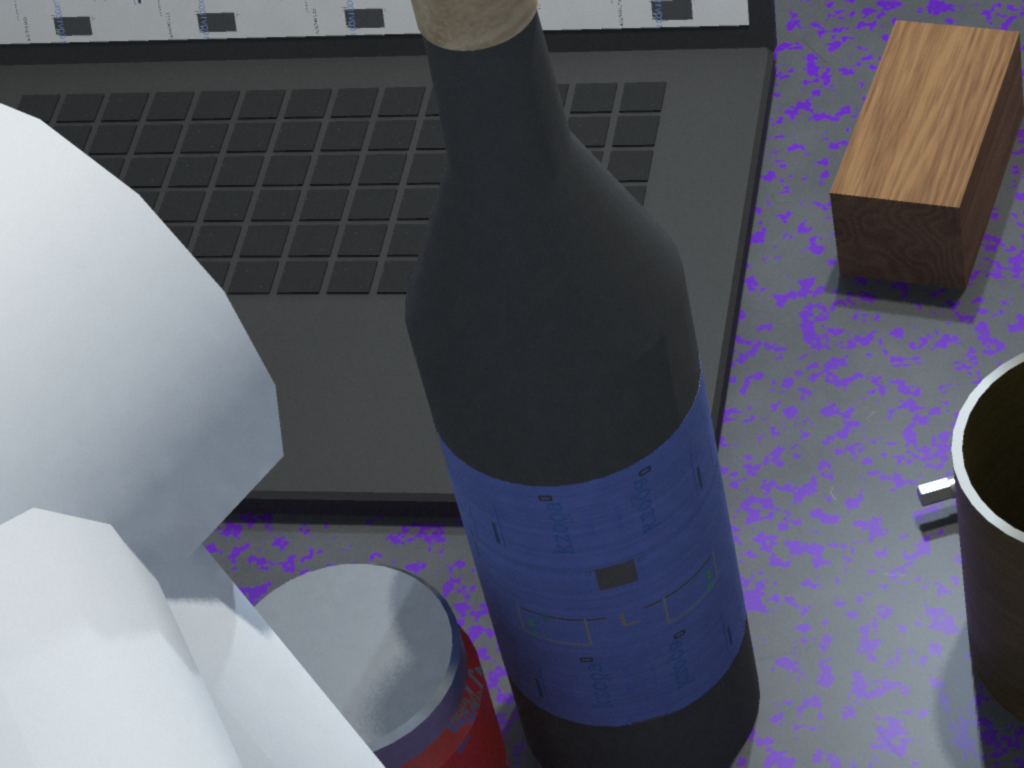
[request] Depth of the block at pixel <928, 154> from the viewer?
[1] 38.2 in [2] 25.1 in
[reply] 1
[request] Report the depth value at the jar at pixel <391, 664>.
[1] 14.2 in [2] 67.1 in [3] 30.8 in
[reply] 3
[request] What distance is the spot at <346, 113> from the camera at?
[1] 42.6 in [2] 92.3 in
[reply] 1
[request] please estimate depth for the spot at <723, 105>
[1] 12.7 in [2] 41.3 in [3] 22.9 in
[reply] 2
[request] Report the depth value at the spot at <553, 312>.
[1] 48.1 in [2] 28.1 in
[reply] 2
